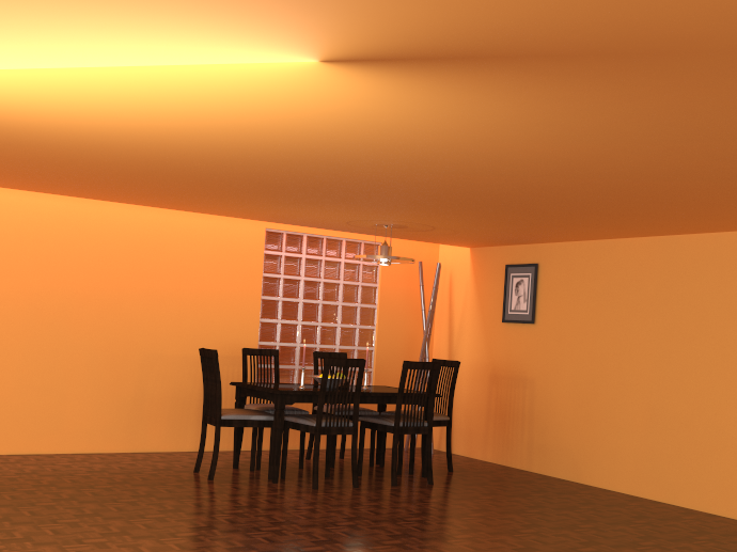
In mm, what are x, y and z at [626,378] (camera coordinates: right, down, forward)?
(1732, 689, 6321)

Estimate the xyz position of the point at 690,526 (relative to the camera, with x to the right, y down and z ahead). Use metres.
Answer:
(1.79, 1.39, 5.19)

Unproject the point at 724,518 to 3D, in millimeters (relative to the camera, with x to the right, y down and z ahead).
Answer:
(2110, 1435, 5525)

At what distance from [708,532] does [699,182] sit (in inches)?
81.1

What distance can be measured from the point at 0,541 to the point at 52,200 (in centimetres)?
310

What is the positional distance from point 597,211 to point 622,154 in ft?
5.38

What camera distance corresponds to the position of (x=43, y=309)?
21.1 ft

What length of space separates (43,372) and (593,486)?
384 cm

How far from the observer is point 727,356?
223 inches

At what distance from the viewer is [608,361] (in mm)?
6471

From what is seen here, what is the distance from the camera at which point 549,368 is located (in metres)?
6.94

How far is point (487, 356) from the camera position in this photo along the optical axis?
7550 millimetres

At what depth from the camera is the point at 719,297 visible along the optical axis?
5766 millimetres

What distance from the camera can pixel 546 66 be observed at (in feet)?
8.45

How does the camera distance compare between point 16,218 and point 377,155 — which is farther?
point 16,218

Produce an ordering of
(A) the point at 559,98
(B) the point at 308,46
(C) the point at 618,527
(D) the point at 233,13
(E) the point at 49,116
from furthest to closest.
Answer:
(C) the point at 618,527 → (E) the point at 49,116 → (A) the point at 559,98 → (B) the point at 308,46 → (D) the point at 233,13

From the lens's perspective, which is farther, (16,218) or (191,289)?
(191,289)

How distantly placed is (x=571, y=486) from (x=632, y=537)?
5.31 feet

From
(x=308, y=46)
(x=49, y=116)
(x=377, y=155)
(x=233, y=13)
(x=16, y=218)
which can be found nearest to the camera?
(x=233, y=13)

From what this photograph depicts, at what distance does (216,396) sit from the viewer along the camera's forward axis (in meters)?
5.82

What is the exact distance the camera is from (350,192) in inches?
203

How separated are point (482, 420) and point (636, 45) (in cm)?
547

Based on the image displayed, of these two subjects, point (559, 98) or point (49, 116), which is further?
point (49, 116)
